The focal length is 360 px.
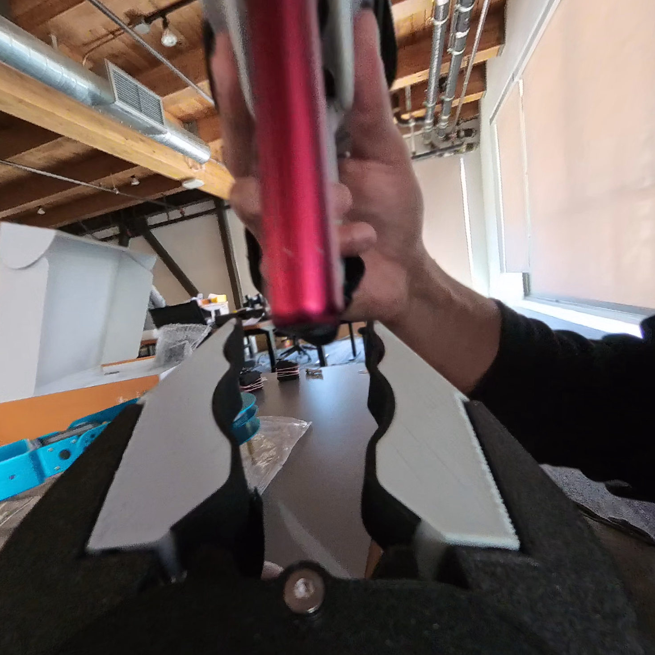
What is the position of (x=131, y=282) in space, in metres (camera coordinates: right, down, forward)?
(-0.466, -0.099, 0.839)

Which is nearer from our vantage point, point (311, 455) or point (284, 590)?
point (284, 590)

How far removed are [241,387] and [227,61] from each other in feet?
1.94

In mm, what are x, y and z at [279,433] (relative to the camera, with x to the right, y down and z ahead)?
(-63, 141, 451)

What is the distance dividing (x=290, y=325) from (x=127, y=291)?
0.87 meters

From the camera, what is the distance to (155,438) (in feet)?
0.25

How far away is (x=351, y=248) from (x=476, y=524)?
14.1 cm

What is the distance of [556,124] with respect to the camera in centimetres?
323.5

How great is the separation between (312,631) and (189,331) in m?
0.85

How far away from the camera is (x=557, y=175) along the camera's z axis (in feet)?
10.79

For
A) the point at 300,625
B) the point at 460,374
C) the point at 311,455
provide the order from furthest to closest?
the point at 311,455 → the point at 460,374 → the point at 300,625

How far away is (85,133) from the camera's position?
353.4cm

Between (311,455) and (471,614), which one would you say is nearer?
(471,614)

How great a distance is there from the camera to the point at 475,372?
0.803ft

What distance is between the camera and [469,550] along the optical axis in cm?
5.9

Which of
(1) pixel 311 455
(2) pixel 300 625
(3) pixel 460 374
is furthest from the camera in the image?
(1) pixel 311 455

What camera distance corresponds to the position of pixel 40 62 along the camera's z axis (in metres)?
2.63

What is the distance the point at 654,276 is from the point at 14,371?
9.236 feet

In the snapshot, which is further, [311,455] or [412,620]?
[311,455]

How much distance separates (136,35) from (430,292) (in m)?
3.44

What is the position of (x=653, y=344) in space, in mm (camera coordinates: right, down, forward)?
(229, 15, 266)

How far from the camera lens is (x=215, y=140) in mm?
5069

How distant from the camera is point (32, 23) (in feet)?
8.95
